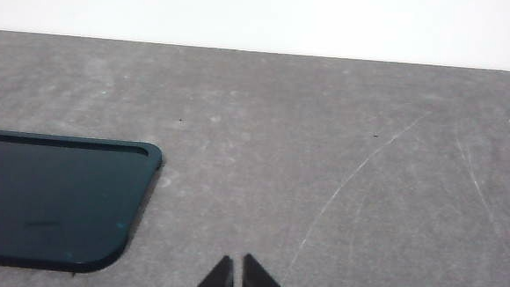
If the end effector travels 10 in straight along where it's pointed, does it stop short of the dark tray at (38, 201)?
no
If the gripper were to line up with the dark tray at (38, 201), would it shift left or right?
left
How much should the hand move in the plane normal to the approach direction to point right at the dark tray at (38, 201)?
left 6.2 in / down 2.5 in
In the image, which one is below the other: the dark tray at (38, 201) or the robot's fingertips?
the robot's fingertips
